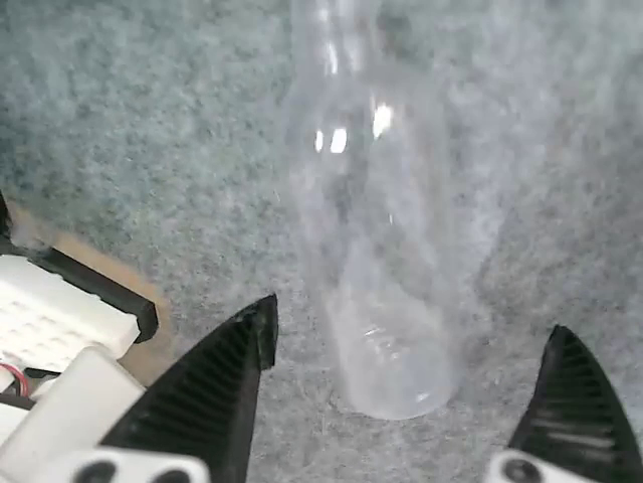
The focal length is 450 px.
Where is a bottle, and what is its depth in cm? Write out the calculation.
Pixel: (367, 140)
Opposite edges: (296, 212), (448, 204)
Size in the image = √((448 - 296)² + (212 - 204)²) = 152 px
True size ≈ 4.9 cm
Depth = focal length × true size / size in the image = 450 × 4.9 / 152 = 14.5 cm
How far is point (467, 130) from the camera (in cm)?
12.9
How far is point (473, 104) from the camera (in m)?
0.125
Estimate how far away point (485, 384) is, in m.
0.179
